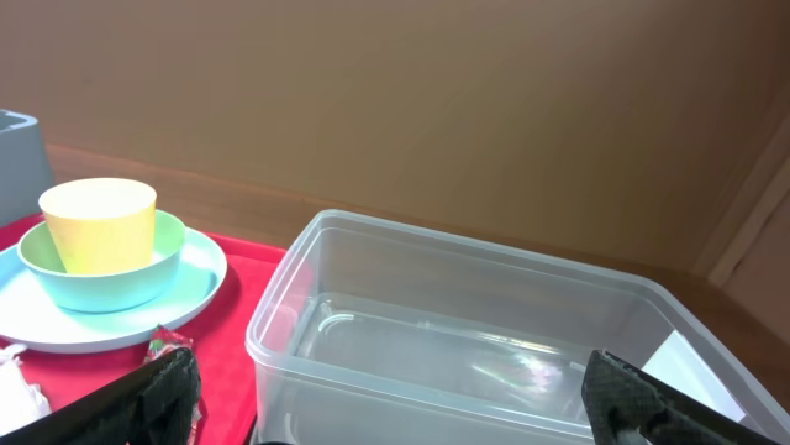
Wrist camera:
Operator: you're the gripper. is the plate at [56, 329] less than 0.18 m from your fingertips?
Robot: nope
Operator: Sideways move to line up with the light-blue bowl at [111, 292], please.
Robot: left 0.22 m
Operator: What lateral correction lines the TCP up with the cup at [100, 209]?
Robot: left 0.22 m
Operator: How far is it, along the gripper's heading, from the fingertips to the light-blue bowl at [111, 292]?
Robot: 0.18 m
Operator: Approach-axis distance from fingertips to the cup at [100, 209], please.
Robot: 0.21 m
